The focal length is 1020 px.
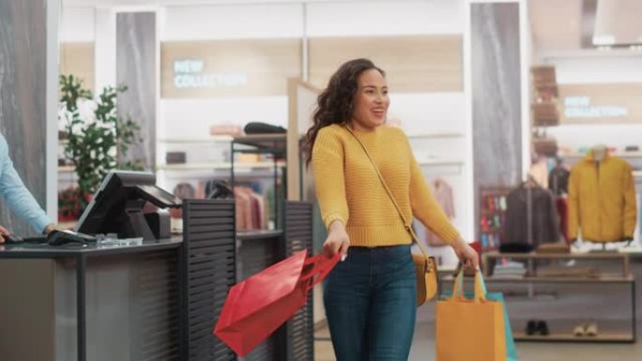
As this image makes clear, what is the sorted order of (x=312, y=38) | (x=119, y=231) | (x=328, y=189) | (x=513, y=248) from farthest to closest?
(x=312, y=38)
(x=513, y=248)
(x=119, y=231)
(x=328, y=189)

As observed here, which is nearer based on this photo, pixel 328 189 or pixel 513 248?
pixel 328 189

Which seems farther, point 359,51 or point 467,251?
point 359,51

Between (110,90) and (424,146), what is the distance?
3310 millimetres

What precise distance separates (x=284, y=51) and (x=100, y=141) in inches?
97.4

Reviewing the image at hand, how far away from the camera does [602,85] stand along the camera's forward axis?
986 centimetres

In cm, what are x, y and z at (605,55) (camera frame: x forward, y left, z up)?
(990, -277, 121)

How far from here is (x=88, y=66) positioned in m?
11.1

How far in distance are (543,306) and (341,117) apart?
6699 mm

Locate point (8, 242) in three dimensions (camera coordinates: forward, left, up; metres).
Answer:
(3.73, 1.14, -0.23)

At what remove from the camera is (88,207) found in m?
4.10

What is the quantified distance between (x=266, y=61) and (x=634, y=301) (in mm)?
4632

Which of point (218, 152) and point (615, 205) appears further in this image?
point (218, 152)

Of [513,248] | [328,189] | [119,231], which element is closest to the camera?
[328,189]

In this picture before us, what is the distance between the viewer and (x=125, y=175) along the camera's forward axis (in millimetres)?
4082

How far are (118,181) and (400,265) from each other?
1455 mm

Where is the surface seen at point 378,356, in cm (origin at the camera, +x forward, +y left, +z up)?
(305, -17, -53)

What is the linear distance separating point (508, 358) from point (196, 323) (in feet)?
4.00

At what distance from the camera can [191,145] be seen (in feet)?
36.5

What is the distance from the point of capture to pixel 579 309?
942 cm

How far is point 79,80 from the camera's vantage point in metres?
9.73

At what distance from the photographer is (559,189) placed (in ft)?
31.8

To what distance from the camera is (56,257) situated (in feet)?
9.89
